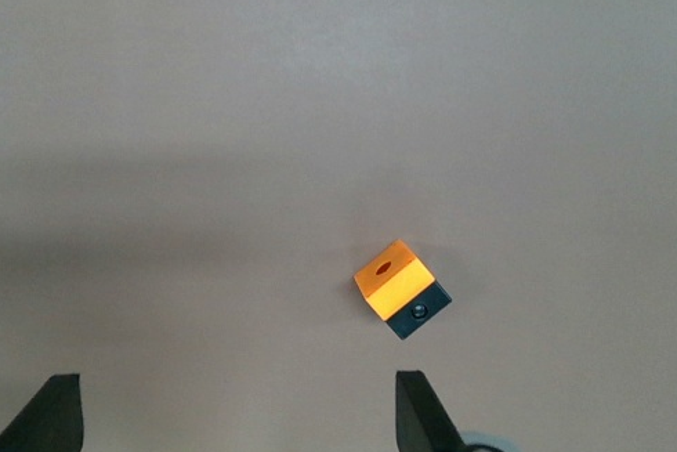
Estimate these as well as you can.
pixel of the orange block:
(398,286)
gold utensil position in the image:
not visible
